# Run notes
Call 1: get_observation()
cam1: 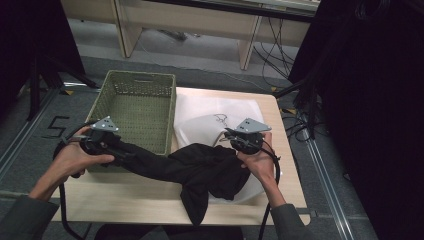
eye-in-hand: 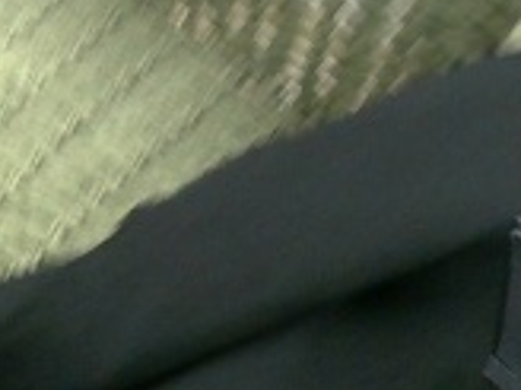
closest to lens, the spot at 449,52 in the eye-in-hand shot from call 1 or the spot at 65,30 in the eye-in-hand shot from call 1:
The spot at 449,52 in the eye-in-hand shot from call 1.
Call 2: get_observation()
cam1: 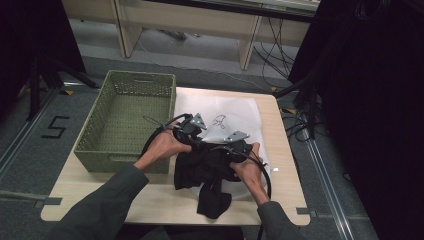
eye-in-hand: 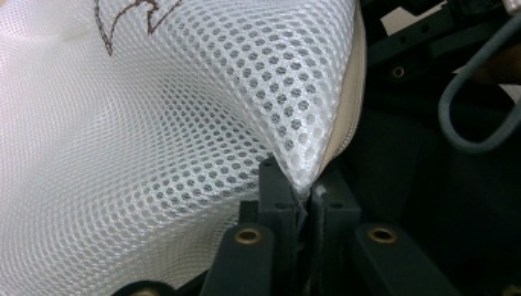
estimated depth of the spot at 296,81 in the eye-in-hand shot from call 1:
10.0 inches.
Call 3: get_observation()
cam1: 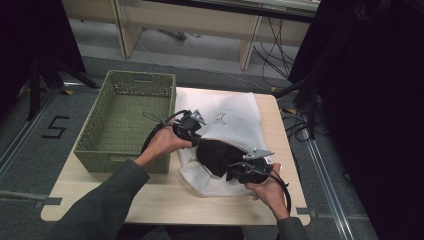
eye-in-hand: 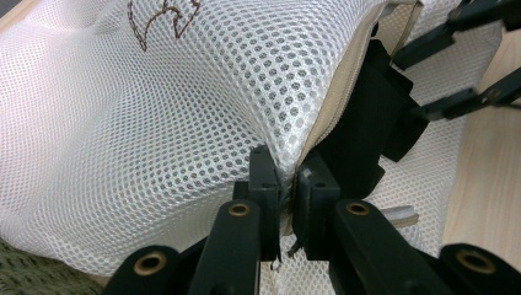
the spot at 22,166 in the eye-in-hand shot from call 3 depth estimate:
9.3 inches.
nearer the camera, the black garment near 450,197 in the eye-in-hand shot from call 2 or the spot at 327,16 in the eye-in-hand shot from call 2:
The spot at 327,16 in the eye-in-hand shot from call 2.
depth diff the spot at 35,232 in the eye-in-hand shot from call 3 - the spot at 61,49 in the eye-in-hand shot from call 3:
-3.5 inches.
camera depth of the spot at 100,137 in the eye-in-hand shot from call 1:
10.0 inches.
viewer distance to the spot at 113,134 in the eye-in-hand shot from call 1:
10.0 inches.
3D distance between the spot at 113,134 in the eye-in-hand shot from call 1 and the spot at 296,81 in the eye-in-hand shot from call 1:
2.8 inches.
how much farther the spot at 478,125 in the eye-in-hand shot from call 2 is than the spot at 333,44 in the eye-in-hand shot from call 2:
4.4 inches.
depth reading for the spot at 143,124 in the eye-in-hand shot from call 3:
6.8 inches.
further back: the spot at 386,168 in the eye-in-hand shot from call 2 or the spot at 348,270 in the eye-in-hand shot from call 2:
The spot at 386,168 in the eye-in-hand shot from call 2.
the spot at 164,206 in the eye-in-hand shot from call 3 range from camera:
5.3 inches.
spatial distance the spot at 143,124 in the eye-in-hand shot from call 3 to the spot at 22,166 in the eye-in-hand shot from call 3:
6.1 inches.
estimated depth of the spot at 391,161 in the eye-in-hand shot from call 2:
8.5 inches.
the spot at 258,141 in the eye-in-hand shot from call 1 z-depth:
10.3 inches.
